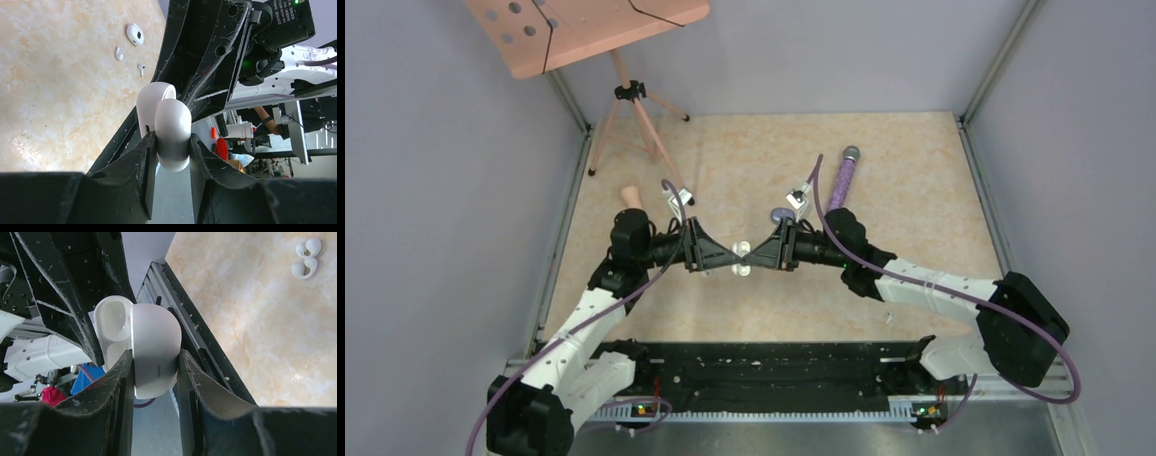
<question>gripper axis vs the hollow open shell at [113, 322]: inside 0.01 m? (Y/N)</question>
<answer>N</answer>
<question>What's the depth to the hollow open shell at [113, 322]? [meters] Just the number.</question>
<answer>0.14</answer>
